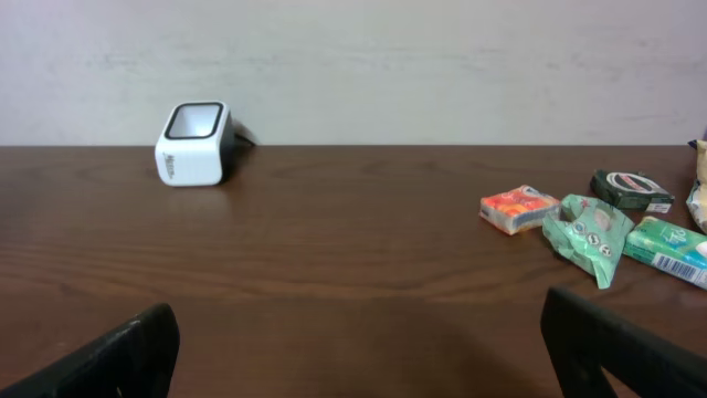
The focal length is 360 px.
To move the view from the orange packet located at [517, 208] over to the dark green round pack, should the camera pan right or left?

right

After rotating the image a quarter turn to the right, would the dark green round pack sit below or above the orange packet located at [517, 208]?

below

